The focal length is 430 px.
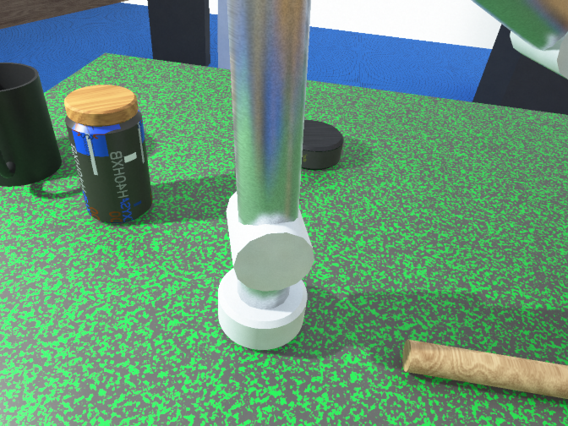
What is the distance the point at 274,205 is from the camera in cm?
27.6

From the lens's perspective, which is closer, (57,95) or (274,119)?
(274,119)

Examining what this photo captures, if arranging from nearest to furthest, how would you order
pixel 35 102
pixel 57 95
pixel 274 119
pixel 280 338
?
pixel 274 119 < pixel 280 338 < pixel 35 102 < pixel 57 95

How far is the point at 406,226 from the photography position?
495 millimetres

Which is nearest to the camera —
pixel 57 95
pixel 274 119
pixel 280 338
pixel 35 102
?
pixel 274 119

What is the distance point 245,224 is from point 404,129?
0.479 meters

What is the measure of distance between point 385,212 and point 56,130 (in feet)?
1.510

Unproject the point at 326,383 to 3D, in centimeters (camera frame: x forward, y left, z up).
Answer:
(33.1, -3.3, -13.1)

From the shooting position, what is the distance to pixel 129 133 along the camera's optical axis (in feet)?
1.317

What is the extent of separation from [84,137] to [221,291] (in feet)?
0.617

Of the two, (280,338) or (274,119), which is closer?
(274,119)

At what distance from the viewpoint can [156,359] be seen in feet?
1.097

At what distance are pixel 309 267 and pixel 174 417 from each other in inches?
5.54

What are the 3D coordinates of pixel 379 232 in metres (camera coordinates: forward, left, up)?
(0.481, -0.106, -0.022)

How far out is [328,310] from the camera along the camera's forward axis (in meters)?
0.388

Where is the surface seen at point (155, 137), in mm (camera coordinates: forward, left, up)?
(606, 180, 106)

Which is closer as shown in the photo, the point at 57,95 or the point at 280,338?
the point at 280,338

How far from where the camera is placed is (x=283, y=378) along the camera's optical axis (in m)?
0.331

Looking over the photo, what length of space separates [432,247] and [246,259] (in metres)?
0.260

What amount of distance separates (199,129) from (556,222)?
0.488m

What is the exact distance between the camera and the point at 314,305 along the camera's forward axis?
391 mm

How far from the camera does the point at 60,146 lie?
56.6 cm

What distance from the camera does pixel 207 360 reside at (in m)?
0.338
